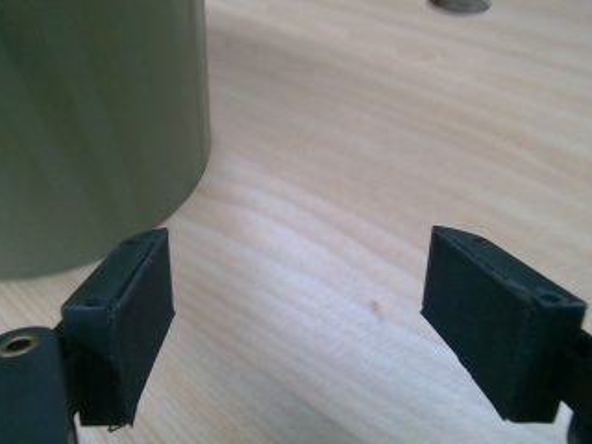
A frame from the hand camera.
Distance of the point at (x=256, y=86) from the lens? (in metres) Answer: around 0.258 m
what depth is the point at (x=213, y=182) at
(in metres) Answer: around 0.204 m
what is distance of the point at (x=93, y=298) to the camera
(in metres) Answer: around 0.060 m
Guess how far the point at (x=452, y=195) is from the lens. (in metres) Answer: around 0.203 m
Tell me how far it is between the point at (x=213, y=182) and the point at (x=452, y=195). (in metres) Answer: around 0.119 m
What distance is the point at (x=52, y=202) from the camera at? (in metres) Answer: around 0.135 m
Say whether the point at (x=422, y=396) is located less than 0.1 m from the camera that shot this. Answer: no
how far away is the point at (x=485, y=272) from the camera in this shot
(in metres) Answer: around 0.076 m
